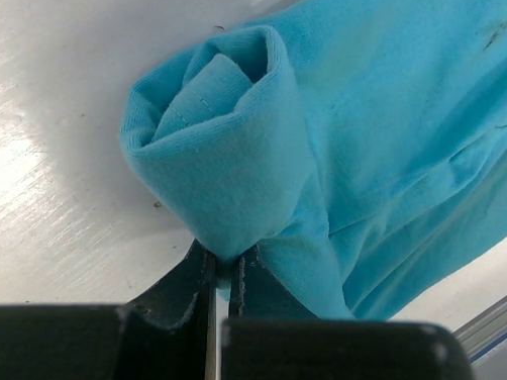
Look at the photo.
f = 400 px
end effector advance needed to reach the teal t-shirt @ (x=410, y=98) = 46 millimetres
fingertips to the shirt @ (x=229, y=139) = 57 millimetres
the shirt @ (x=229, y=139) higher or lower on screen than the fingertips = higher
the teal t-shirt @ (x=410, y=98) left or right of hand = right
